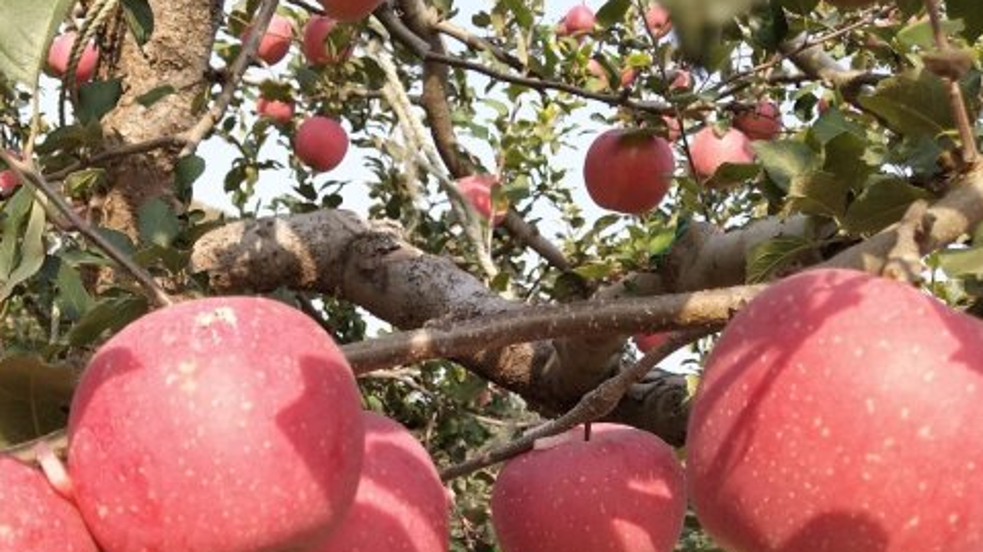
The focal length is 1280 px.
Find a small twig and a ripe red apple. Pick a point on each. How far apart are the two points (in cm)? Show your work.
Small twig: pixel (581, 411), depth ≈ 39.3 cm
Ripe red apple: pixel (875, 450), depth ≈ 28.5 cm
Difference across the image ≈ 4.6 cm
Depth difference = 39.3 - 28.5 = 10.8 cm
Total distance = √(difference across the image² + depth difference²) = √(4.6² + 10.8²) = 11.7 cm
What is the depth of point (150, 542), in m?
0.28
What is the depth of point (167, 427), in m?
0.27
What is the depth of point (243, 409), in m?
0.28
